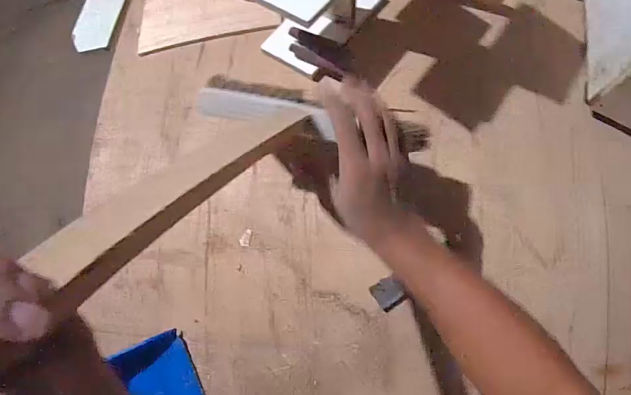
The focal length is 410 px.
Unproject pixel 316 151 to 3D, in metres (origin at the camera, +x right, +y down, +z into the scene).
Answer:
(0.001, -0.049, 0.436)

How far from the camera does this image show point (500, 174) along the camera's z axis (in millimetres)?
623

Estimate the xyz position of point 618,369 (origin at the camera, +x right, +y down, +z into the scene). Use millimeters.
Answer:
(550, 298, 539)

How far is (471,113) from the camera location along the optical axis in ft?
2.13

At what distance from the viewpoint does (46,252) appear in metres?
0.15

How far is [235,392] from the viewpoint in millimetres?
564

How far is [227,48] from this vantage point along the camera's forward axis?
27.20 inches

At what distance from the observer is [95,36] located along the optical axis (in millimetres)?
712

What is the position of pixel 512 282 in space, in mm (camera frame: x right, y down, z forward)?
(314, 130, 585)

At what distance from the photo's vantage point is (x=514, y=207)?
2.001ft

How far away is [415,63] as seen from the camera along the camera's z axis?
2.199 feet

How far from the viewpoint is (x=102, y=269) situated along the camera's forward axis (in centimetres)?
16.8

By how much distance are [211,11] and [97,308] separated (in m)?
0.57
